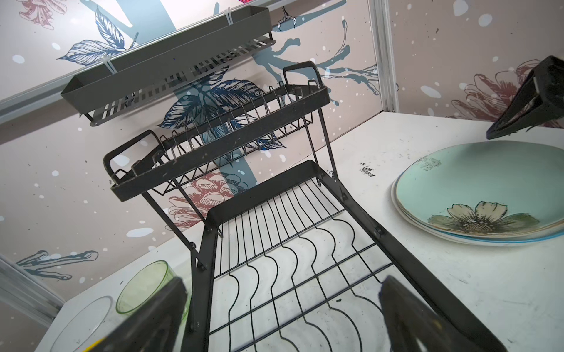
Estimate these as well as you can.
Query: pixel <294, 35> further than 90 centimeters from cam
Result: No
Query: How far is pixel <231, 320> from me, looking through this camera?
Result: Seen from the camera, pixel <231, 320> lies at a depth of 28.8 centimeters.
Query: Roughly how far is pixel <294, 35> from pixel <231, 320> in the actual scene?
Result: As the crow flies, pixel <294, 35> to pixel <231, 320> is 66.0 centimeters.
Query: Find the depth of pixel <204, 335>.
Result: The depth at pixel <204, 335> is 27.5 centimeters.
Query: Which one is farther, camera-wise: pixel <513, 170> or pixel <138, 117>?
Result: Between pixel <513, 170> and pixel <138, 117>, the object deeper in the scene is pixel <138, 117>.
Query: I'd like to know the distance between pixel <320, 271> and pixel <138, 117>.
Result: Measured point to point, pixel <320, 271> and pixel <138, 117> are 54.7 centimeters apart.
